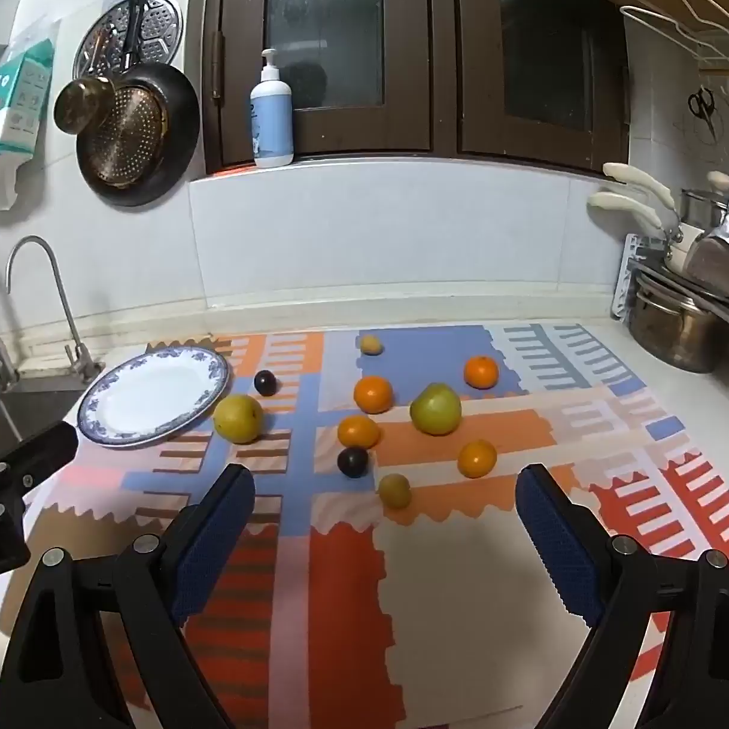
The true width of the green apple located at (437, 409) is five centimetres.
Between the green apple located at (437, 409) and the steel pot located at (680, 333), the one more in the foreground is the green apple.
The blue-rimmed plate lies at roughly forty centimetres from the camera.
